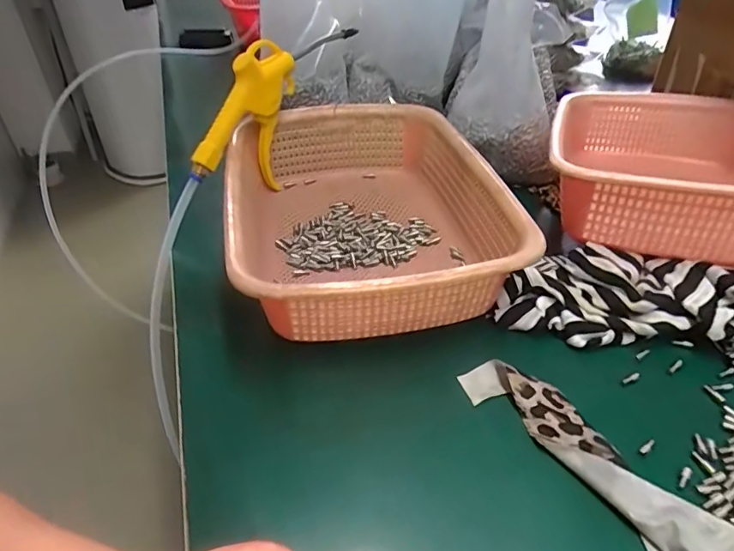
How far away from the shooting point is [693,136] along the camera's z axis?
55.3cm

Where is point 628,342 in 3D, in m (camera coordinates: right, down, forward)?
(0.192, 0.049, 0.356)

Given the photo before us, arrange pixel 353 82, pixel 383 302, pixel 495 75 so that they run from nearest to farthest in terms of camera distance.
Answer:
pixel 383 302
pixel 495 75
pixel 353 82

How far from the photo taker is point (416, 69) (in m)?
0.637

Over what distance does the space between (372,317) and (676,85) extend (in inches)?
22.06

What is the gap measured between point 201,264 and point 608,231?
345mm

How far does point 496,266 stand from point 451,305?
4.5 cm

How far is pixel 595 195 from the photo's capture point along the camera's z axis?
374 mm

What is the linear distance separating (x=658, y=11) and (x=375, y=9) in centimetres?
57.8

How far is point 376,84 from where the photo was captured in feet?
2.094

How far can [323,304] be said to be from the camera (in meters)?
0.311

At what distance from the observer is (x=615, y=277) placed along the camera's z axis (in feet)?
1.204

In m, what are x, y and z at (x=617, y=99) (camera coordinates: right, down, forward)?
(0.292, -0.204, 0.566)

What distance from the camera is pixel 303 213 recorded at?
53.1 cm

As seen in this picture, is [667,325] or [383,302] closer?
[383,302]

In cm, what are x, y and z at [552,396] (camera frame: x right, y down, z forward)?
(12.0, 7.8, 31.3)

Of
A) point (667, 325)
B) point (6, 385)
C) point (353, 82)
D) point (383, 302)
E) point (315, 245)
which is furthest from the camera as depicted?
point (6, 385)

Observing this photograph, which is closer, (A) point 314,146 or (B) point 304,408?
(B) point 304,408

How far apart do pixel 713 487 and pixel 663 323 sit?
11.9cm

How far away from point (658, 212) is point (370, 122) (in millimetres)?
289

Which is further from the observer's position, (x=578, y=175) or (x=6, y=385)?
(x=6, y=385)

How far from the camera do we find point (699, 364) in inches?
13.51

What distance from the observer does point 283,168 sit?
0.525 m
